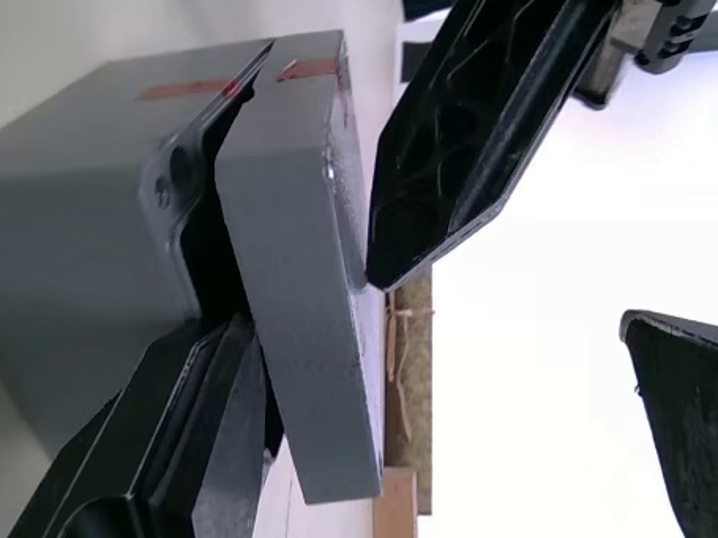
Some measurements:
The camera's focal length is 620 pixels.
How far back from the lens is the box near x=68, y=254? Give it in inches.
3.4 in
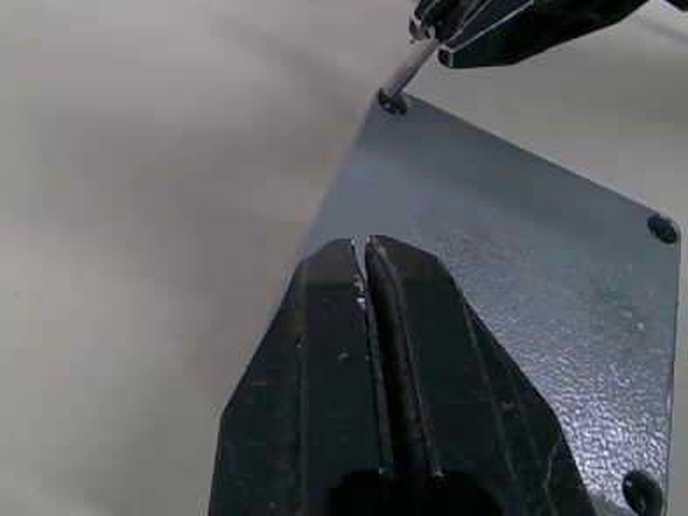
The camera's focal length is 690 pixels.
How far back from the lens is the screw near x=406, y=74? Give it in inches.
5.8 in
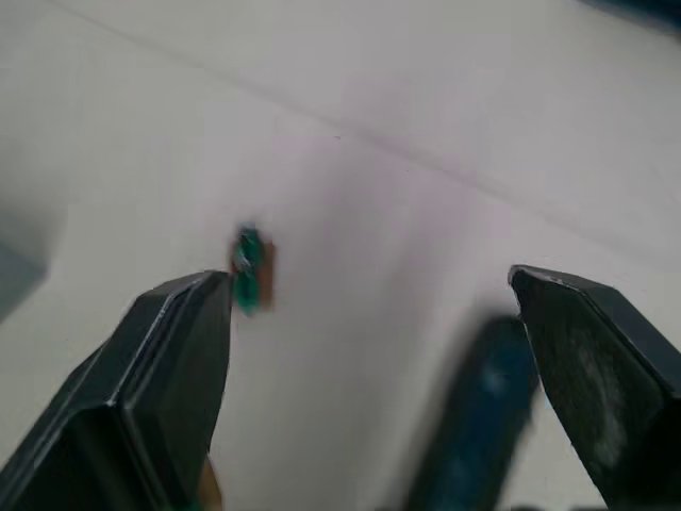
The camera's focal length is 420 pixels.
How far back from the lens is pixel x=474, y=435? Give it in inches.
7.1 in
